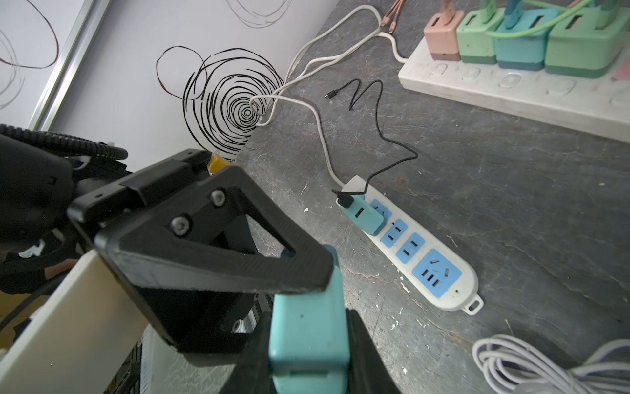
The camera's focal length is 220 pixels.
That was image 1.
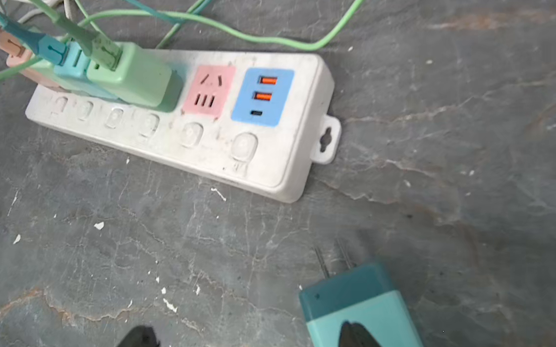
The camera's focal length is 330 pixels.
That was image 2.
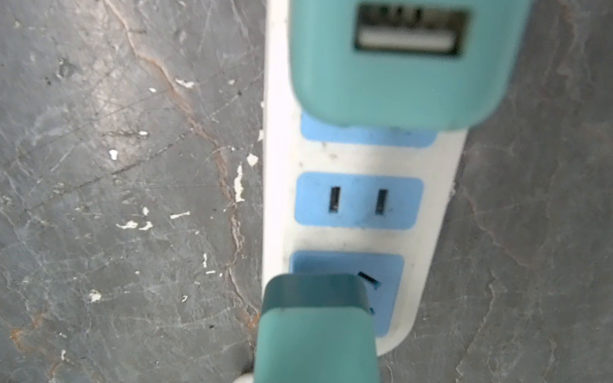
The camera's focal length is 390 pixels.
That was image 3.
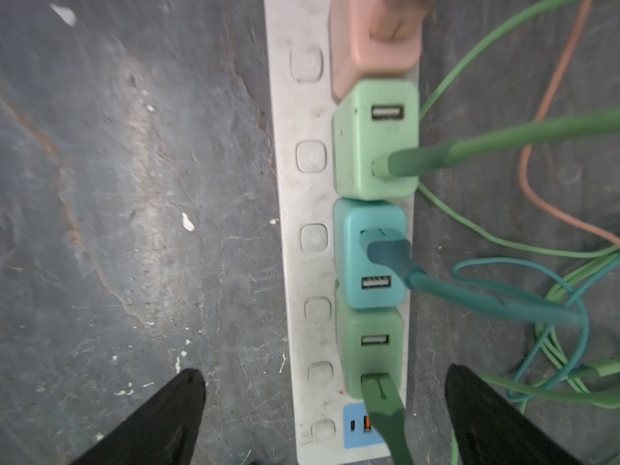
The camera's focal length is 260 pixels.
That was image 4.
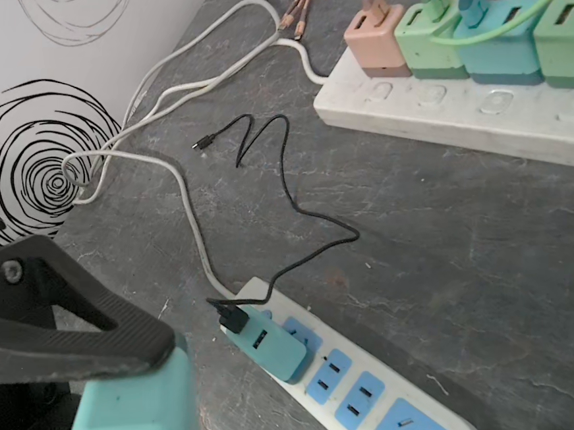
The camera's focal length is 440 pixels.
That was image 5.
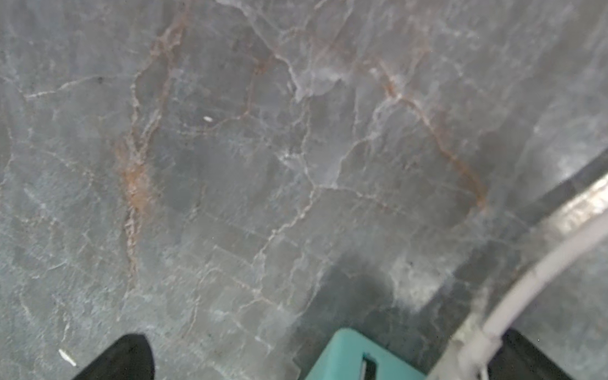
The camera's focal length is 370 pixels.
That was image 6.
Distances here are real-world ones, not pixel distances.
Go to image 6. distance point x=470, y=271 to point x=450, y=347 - 2.0 cm
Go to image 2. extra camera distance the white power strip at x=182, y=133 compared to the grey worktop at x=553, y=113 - 4.7 cm
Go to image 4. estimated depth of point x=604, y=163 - 18.1 cm
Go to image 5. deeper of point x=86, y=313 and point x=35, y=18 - Point x=35, y=18
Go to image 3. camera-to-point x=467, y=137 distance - 12.9 cm
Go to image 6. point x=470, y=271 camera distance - 9.9 cm
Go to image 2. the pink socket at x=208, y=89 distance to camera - 21.2 cm
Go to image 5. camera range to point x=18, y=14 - 60.5 cm
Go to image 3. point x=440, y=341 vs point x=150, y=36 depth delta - 6.5 cm
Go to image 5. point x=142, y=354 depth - 9.9 cm
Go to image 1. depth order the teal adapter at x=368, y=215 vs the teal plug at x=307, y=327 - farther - The teal adapter
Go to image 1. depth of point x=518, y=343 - 18.8 cm
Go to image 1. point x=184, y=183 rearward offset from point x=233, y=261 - 3.2 cm
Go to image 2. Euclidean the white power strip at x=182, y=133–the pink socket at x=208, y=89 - 3.2 cm
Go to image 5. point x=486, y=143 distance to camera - 35.6 cm
